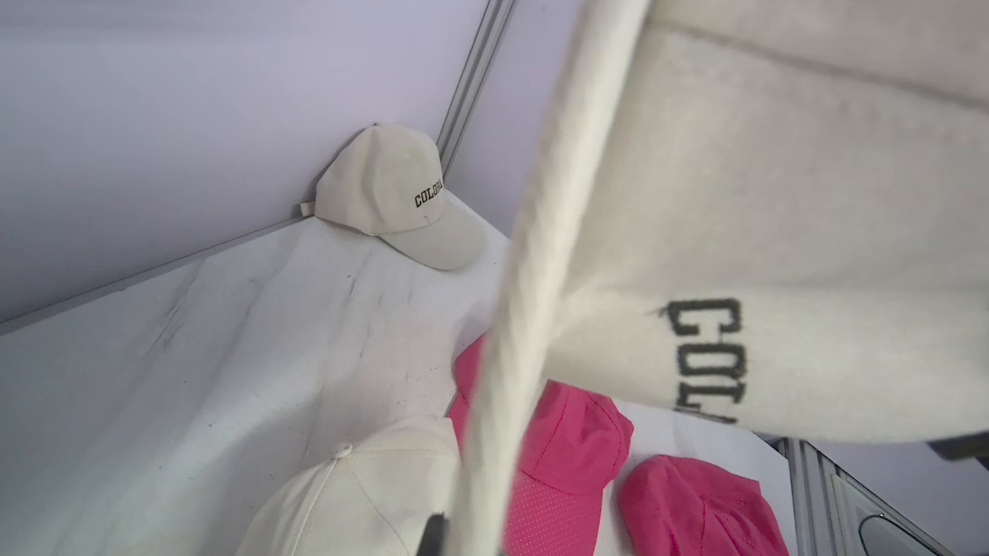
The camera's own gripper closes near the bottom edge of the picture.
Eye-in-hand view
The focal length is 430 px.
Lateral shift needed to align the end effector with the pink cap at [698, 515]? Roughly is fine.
24 cm to the right
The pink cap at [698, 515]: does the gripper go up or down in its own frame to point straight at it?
down
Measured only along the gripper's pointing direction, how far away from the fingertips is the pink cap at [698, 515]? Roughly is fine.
around 23 cm
